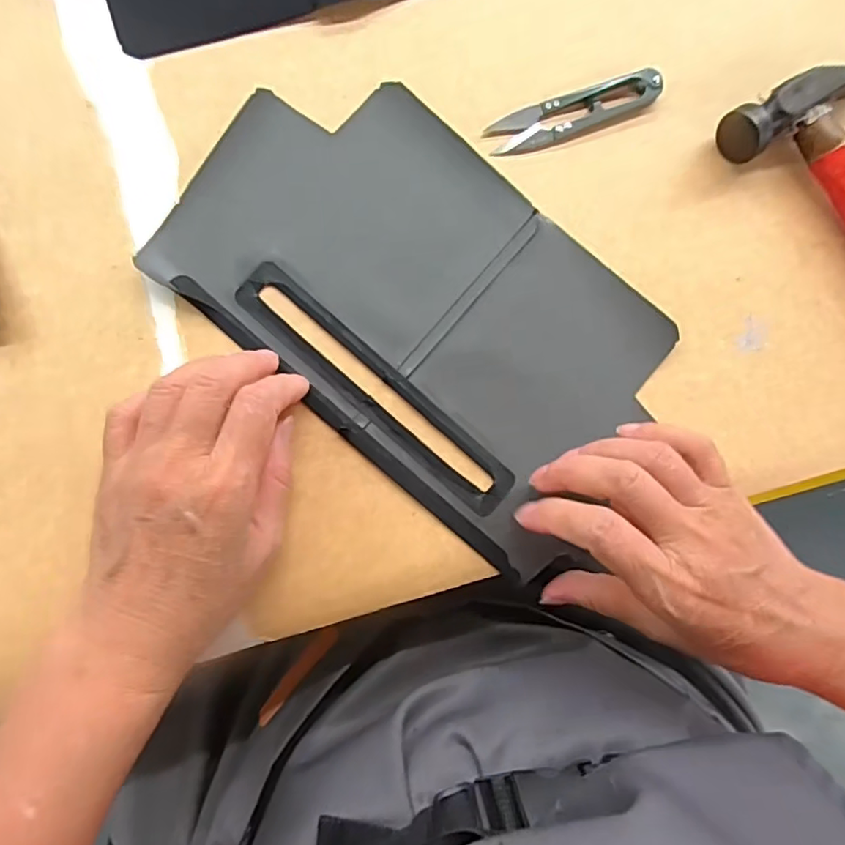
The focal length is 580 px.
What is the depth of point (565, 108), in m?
0.32
